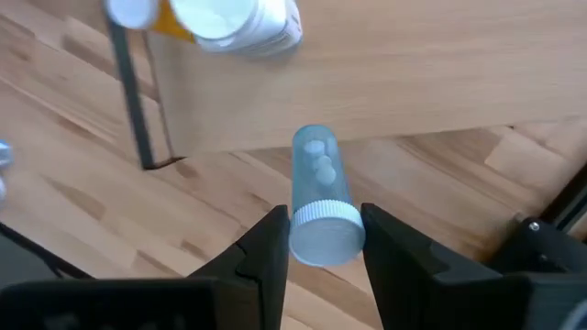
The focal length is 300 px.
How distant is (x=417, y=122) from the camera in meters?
0.202

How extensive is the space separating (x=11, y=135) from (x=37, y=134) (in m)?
0.047

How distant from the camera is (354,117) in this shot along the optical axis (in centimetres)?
20.8

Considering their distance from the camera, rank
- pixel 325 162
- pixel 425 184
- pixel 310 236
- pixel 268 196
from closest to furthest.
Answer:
pixel 310 236 → pixel 325 162 → pixel 425 184 → pixel 268 196

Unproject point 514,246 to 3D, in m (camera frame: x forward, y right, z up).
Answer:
(0.331, 0.241, -0.092)

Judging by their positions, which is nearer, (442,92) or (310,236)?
(310,236)

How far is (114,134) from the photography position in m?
0.412

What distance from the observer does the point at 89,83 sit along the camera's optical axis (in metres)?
0.401

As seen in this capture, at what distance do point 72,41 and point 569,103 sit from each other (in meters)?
0.528

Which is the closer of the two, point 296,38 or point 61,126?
point 296,38

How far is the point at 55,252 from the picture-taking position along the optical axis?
48.2 centimetres

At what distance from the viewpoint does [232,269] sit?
0.199ft

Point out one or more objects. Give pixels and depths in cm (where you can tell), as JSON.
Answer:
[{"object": "clear vial", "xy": [323, 202]}, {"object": "white-capped bottle", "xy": [239, 21], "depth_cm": 12.4}, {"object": "shelf board", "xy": [414, 74], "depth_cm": 19.5}]

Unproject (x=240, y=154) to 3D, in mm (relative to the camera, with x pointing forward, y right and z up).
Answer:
(385, -76, 13)

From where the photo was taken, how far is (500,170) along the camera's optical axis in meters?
0.329

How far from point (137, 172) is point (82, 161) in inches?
3.60

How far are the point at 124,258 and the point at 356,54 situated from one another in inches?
18.26

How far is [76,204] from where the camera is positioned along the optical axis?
0.453 m
